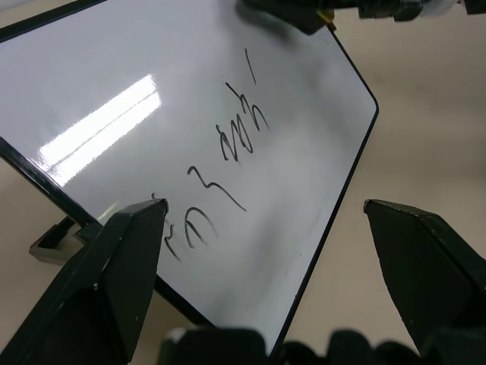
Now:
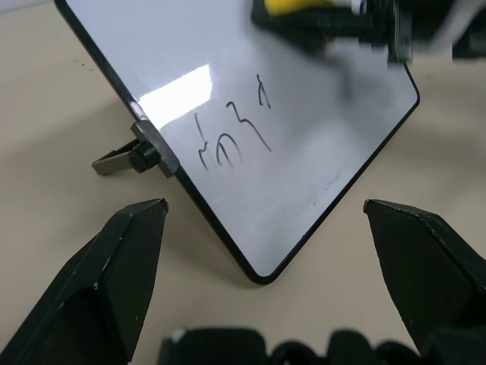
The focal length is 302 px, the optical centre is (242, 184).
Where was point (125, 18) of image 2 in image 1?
[41, 93]
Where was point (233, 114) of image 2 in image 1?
[197, 180]
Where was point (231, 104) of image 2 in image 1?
[192, 169]
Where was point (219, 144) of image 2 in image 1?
[187, 223]
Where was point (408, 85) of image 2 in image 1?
[365, 94]
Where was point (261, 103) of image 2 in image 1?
[226, 158]
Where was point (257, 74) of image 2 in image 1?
[217, 124]
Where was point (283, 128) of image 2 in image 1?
[255, 180]
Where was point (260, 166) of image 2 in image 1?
[237, 234]
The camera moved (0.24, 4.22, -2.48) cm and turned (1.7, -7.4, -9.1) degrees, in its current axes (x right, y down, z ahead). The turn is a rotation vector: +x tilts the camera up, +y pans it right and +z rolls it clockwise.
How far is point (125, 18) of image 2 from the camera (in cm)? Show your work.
Match in image 1: (41, 93)
Lens distortion: small
Corrected for the turn = (41, 93) rotated by (-1.7, 7.4, 9.1) degrees = (109, 83)
Parallax in y = 83 - 18 = 65 px
Pixels from centre = 83 - 184 = -101 px
Depth = (focal length × move down - pixels from centre × move ahead) / parallax = (302 × 4.22 - (-101) × (-2.48)) / 65 = (1274.44 - 250.48) / 65 = 1023.96 / 65 = 15.8 cm
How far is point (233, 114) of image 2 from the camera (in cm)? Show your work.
Match in image 1: (197, 180)
Lens distortion: small
Corrected for the turn = (197, 180) rotated by (-1.7, 7.4, 9.1) degrees = (237, 185)
Parallax in y = 185 - 114 = 71 px
Pixels from centre = 185 - 184 = 1 px
Depth = (focal length × move down - pixels from centre × move ahead) / parallax = (302 × 4.22 - 1 × (-2.48)) / 71 = (1274.44 - (-2.48)) / 71 = 1276.92 / 71 = 18.0 cm
